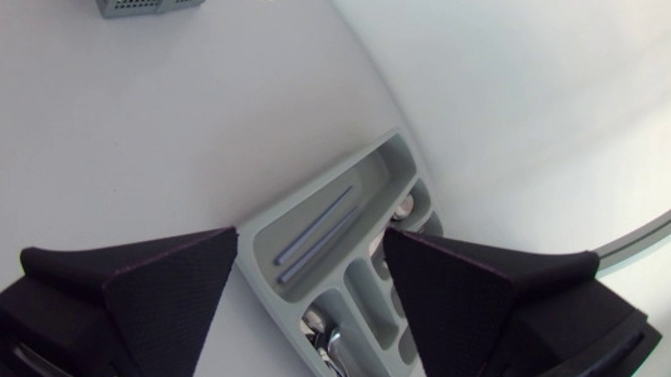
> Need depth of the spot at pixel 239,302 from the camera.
8.8 inches
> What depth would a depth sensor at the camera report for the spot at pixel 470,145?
26.6 inches
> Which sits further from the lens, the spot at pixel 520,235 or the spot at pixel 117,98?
the spot at pixel 520,235
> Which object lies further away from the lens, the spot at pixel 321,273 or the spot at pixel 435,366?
the spot at pixel 321,273
